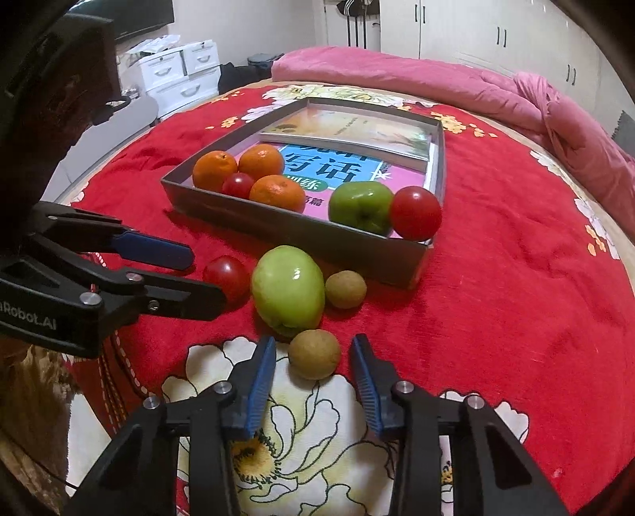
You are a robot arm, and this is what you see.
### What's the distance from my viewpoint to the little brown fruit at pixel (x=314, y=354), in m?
0.107

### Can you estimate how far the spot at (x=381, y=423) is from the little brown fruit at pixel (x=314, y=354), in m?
0.048

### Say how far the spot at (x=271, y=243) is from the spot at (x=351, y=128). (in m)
0.219

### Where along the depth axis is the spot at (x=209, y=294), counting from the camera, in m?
0.104

